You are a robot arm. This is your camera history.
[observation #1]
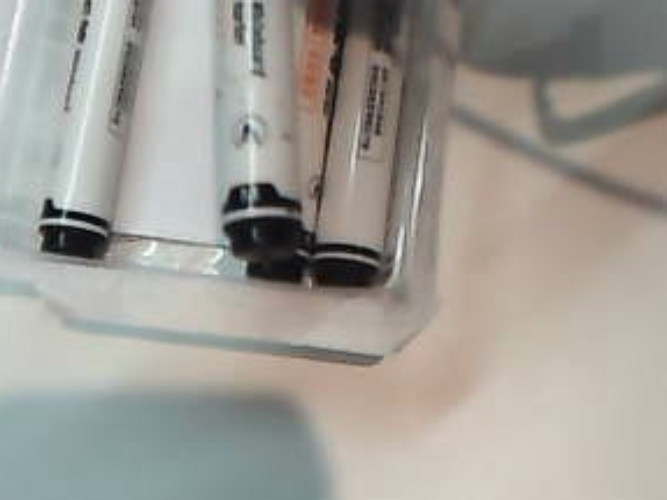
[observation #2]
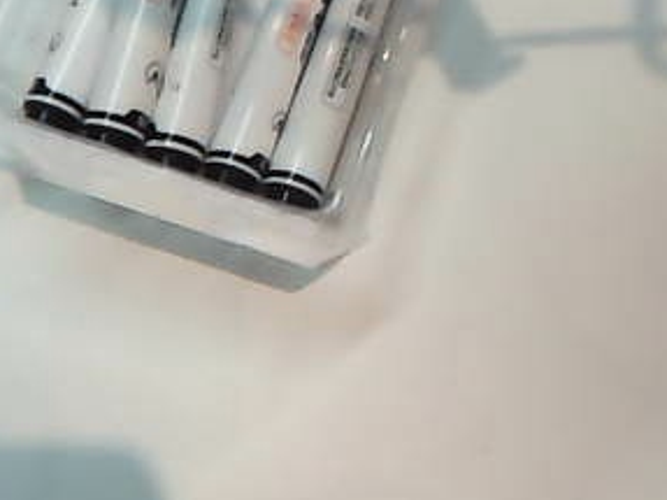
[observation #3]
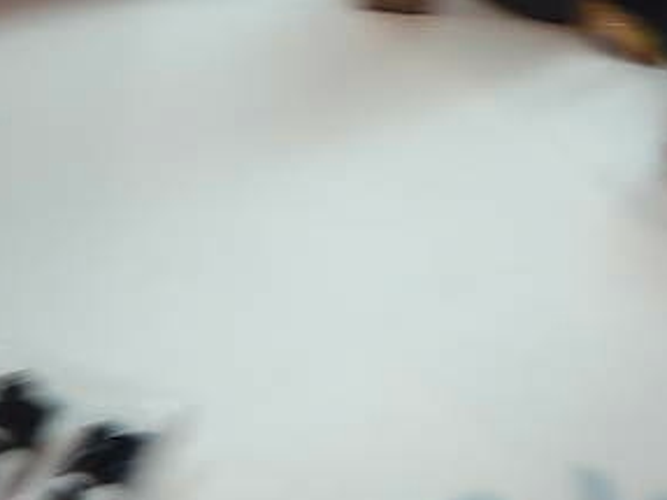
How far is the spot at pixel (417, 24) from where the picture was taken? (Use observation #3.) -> 33.5 inches
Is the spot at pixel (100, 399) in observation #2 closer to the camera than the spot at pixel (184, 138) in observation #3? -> yes
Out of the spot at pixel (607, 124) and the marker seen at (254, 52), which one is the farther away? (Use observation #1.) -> the spot at pixel (607, 124)
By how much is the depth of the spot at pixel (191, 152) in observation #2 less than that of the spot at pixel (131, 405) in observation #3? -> 10.0 inches
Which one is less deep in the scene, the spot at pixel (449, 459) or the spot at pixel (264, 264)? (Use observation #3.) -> the spot at pixel (449, 459)
